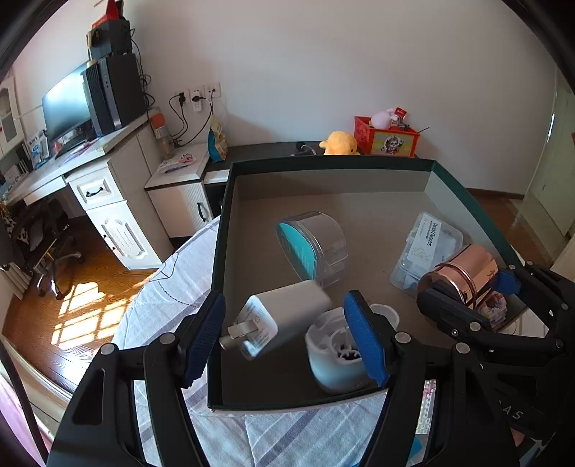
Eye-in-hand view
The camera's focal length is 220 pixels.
Can you tell how far pixel column 335, row 334 is from the camera?
4.6 in
Next: pixel column 327, row 102 or pixel column 441, row 161, which is closer to the camera?
Pixel column 327, row 102
Tell me how far it is between pixel column 441, row 161 and pixel column 163, row 259.
78.8 in
What distance separates pixel column 124, row 277 from the camera?
40.9 in
In this picture, how far from the camera is pixel column 163, row 259?
41.9 in
Give an estimate of the distance between pixel column 124, row 277 and pixel column 316, row 212.
51.8 in
